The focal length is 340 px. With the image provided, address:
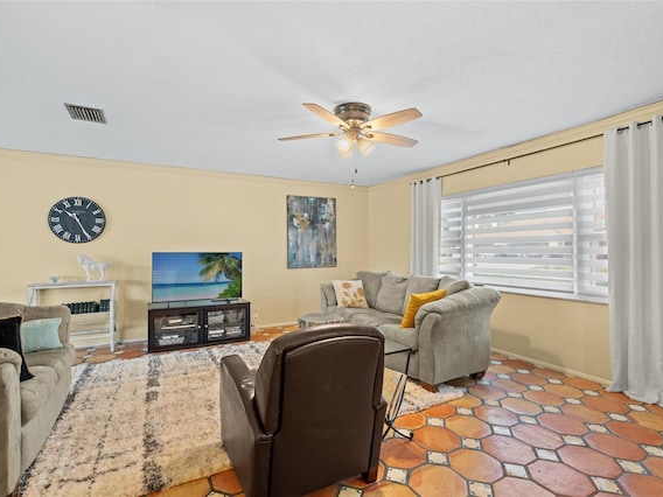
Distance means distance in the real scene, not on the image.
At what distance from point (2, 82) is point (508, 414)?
14.6 feet

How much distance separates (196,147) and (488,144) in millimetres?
3368

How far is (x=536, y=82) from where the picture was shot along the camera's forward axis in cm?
242

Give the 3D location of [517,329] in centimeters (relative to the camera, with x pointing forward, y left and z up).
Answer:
(394, -219, -95)

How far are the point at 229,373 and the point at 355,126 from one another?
201 centimetres

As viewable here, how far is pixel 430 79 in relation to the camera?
2382mm

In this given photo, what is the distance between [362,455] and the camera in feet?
5.85

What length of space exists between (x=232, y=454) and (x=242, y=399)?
0.51 metres

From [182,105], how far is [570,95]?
10.2ft

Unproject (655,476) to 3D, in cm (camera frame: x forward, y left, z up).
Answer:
(189, -184, -130)

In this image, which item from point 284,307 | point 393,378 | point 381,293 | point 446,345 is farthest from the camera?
point 284,307

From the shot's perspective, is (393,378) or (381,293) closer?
(393,378)

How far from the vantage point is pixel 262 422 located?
153 centimetres

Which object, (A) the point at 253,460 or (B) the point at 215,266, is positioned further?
(B) the point at 215,266

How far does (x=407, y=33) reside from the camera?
1.88 meters

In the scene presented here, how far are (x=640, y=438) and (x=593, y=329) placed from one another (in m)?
1.21

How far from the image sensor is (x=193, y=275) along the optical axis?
478cm

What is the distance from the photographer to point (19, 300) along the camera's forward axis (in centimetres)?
412

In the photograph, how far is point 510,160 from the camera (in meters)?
4.00

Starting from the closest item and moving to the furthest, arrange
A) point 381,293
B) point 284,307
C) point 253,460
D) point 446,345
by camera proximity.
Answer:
point 253,460
point 446,345
point 381,293
point 284,307

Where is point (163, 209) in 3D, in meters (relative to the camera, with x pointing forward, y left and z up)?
(4.84, 2.36, 0.55)

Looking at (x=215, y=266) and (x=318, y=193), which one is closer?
(x=215, y=266)

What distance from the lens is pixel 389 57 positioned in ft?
6.92
